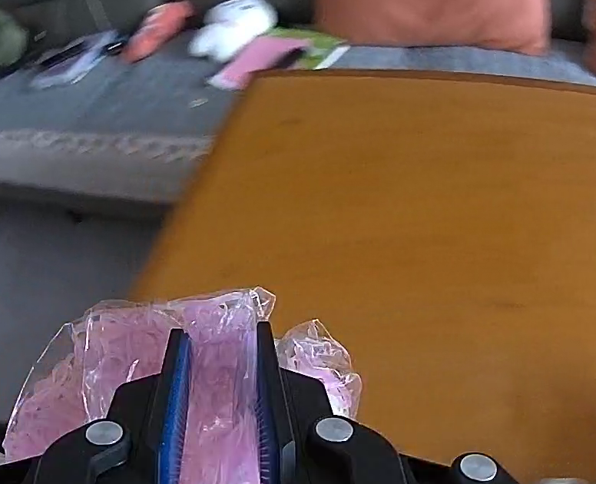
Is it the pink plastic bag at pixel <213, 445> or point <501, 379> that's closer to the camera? The pink plastic bag at pixel <213, 445>.
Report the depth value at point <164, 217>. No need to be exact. 1062mm.
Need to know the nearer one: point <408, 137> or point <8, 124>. Point <408, 137>.
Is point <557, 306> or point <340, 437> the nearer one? Point <340, 437>.
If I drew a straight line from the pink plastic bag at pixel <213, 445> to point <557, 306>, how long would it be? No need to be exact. 260mm.
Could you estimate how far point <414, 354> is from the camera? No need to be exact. 280mm.
